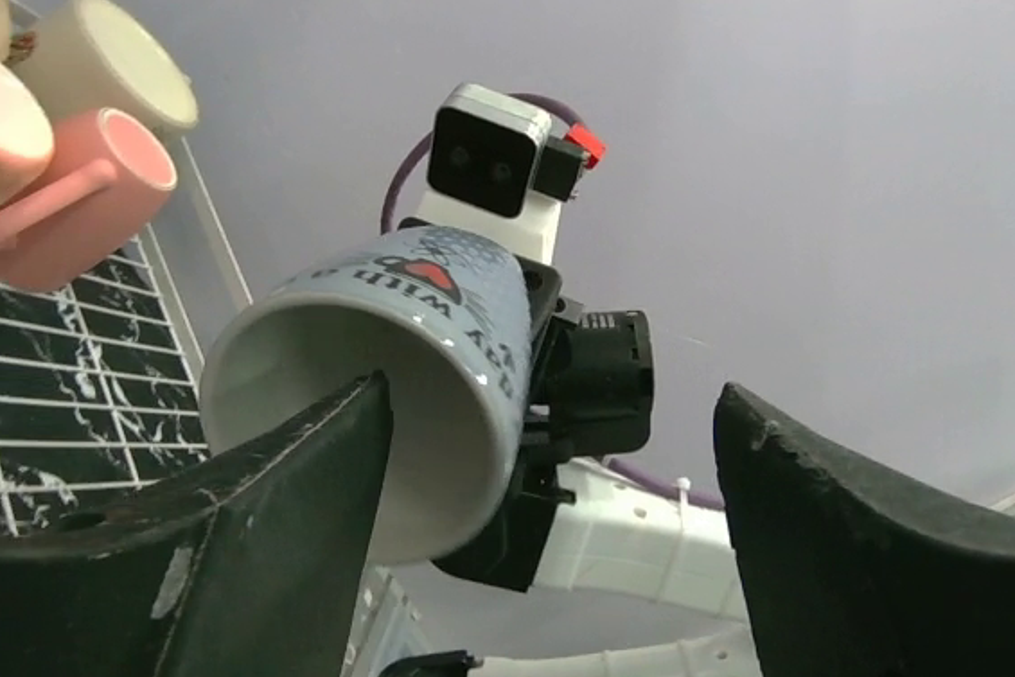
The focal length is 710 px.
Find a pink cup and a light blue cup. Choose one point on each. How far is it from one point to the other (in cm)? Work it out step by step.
Pink cup: pixel (108, 180), depth ~ 39.5 cm
Light blue cup: pixel (423, 306), depth ~ 14.6 cm
Offset across the image ~ 23.7 cm
Depth offset = 39.5 - 14.6 = 24.9 cm
Straight-line distance = sqrt(offset across the image**2 + depth offset**2) = sqrt(23.7**2 + 24.9**2) = 34.4 cm
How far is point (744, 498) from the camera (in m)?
0.125
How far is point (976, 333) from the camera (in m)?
0.679
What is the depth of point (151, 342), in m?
0.580
